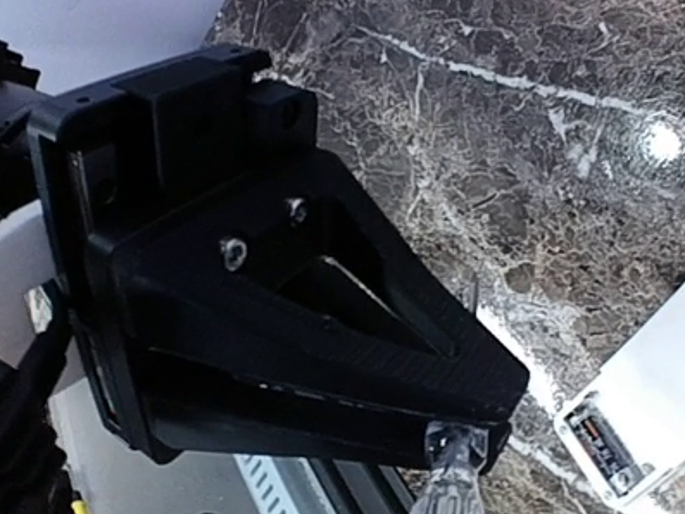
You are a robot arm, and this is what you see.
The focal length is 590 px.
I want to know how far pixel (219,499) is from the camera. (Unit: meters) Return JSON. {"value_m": 0.443}
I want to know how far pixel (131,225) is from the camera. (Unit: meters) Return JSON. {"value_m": 0.114}
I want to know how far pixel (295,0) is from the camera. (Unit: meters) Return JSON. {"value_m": 0.495}
